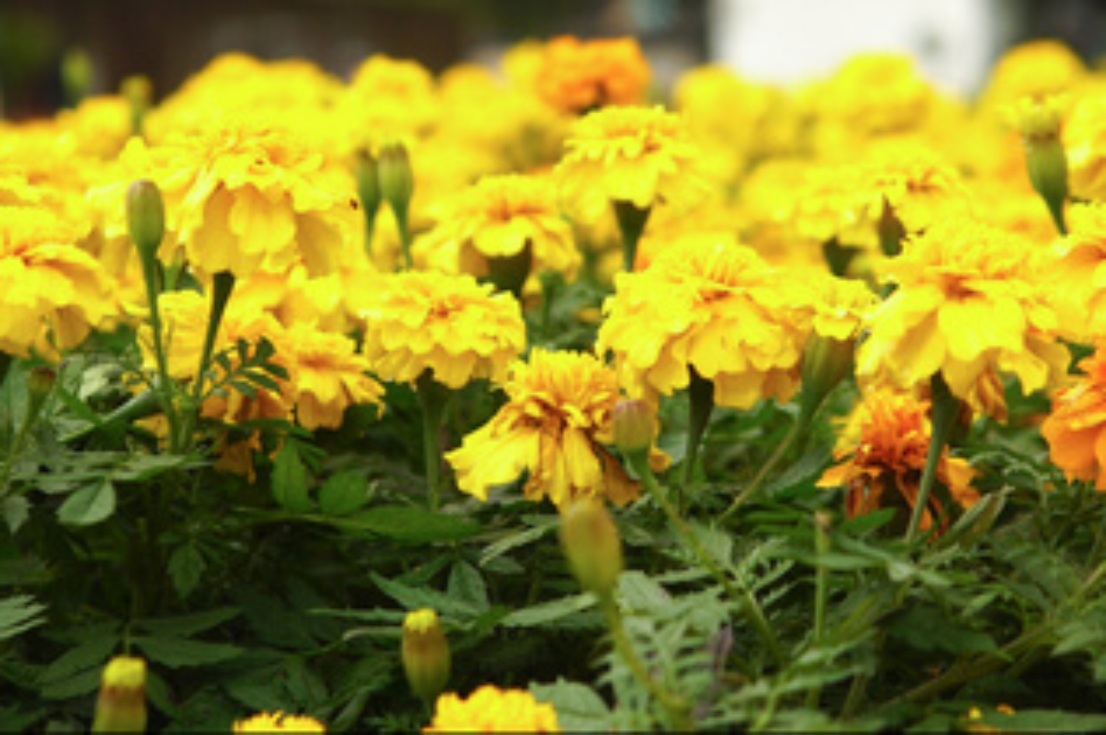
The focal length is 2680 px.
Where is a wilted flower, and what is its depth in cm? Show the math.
Pixel: (551, 435)
Endpoints: (456, 470), (614, 411)
Size in the image = sqrt((614 - 456)^2 + (470 - 411)^2) = 169 px
Real size: about 4.8 cm
Distance from the camera = focal length * real size / size in the image = 2680 * 4.8 / 169 = 76.1 cm
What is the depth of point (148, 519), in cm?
76.5
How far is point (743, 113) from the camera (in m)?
0.84
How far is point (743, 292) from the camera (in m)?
0.76
